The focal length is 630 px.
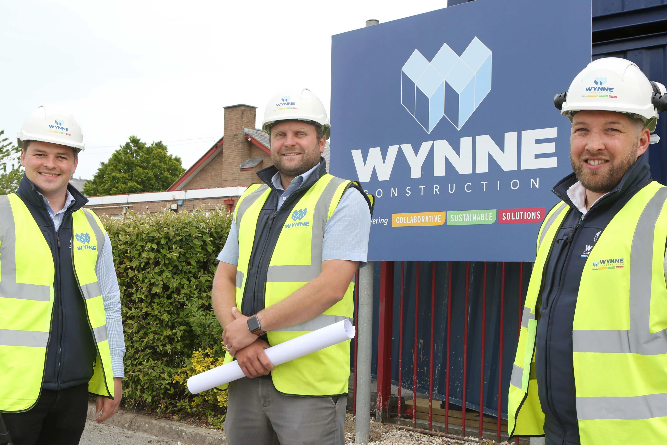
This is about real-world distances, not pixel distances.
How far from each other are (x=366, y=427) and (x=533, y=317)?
3228 mm

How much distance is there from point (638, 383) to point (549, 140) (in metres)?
2.67

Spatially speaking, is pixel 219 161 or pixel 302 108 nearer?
pixel 302 108

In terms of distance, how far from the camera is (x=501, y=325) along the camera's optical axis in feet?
17.0

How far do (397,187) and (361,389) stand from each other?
169cm

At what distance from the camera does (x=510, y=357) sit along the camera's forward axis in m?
5.26

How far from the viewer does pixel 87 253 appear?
2.93 metres

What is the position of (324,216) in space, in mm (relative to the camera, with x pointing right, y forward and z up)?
(-38, 2632, 25)

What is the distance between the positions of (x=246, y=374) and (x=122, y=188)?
5092cm

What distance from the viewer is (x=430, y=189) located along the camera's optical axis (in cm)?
482

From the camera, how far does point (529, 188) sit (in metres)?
4.29

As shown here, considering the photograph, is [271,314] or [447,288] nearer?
[271,314]

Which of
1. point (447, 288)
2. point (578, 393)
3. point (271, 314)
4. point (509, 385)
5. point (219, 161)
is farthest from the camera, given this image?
point (219, 161)

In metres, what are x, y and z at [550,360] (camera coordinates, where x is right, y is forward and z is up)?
(0.71, 2.04, -0.45)

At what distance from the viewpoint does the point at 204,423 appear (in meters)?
5.83

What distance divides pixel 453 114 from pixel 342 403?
278 cm

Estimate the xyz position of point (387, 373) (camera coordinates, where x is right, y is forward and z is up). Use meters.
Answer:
(0.50, 5.75, -1.39)

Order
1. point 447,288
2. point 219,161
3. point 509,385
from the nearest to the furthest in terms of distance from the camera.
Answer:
point 509,385
point 447,288
point 219,161

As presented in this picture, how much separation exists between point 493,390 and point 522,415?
328 cm

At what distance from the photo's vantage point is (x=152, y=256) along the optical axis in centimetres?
600

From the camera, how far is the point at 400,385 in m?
5.65

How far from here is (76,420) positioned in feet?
9.08

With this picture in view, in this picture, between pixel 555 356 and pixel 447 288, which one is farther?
pixel 447 288
